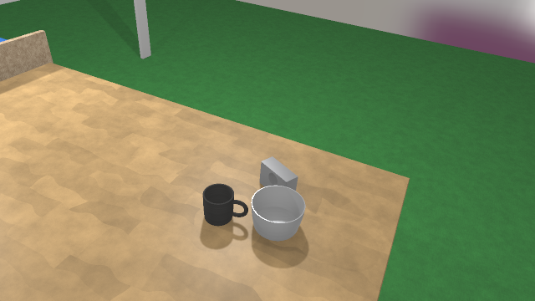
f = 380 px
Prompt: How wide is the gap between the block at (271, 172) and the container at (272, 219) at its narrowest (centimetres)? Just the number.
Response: 1.2

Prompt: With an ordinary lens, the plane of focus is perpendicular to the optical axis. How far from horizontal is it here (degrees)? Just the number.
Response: 55

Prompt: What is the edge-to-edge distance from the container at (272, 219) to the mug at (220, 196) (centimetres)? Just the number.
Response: 0.8

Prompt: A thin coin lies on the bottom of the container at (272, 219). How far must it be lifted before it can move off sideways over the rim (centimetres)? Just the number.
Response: 6.3

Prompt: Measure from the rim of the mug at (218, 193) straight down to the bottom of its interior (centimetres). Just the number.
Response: 6.7

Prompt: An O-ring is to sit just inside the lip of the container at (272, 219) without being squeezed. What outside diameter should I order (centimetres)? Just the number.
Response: 12.1

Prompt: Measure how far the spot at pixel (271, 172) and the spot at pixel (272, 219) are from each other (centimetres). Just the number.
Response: 12.2

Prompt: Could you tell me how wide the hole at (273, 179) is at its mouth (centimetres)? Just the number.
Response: 3.6

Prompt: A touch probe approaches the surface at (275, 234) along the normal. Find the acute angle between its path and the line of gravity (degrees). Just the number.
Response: 81

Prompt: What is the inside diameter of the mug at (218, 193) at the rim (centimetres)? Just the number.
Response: 6.5

